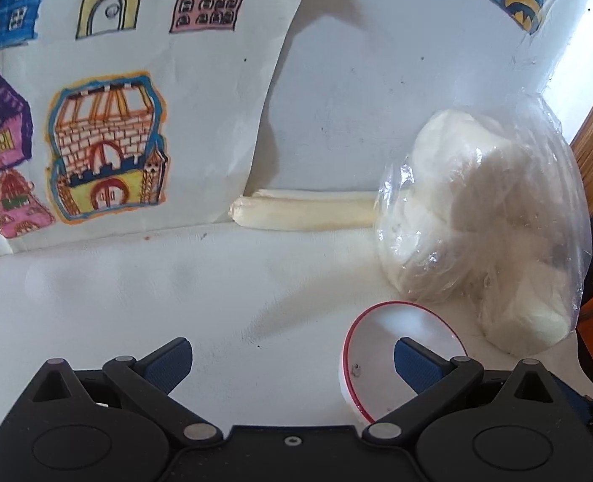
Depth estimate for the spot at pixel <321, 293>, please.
8.7 inches
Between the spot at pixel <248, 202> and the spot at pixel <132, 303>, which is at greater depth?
the spot at pixel <248, 202>
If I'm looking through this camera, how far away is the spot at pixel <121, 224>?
8.0 inches
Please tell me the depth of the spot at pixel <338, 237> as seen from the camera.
10.1 inches
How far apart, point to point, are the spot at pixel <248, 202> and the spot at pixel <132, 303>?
4.3 inches
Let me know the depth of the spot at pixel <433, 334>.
7.4 inches
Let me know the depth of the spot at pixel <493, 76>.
9.3 inches
